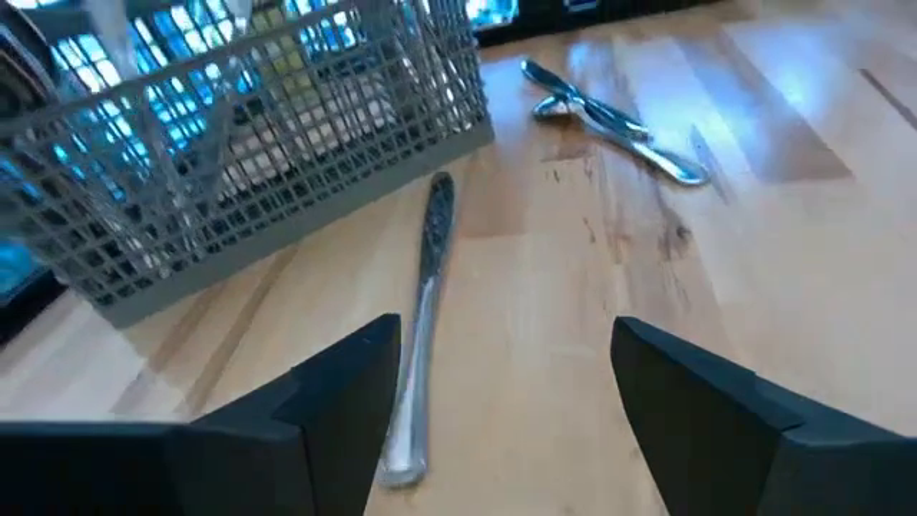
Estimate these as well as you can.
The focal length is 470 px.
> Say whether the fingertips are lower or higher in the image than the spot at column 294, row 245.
Lower
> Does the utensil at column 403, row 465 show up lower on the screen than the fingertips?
Yes
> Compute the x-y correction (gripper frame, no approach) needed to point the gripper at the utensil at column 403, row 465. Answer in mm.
35 mm to the left; 87 mm down
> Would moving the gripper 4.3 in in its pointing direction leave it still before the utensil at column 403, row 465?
No
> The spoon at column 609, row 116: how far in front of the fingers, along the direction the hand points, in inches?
11.0 in
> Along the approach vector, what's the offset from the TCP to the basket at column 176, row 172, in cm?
18.9 cm
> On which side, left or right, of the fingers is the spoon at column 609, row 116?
Right
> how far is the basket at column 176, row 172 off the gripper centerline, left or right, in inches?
7.4 in to the left
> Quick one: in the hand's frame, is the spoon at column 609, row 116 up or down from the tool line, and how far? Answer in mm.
39 mm up
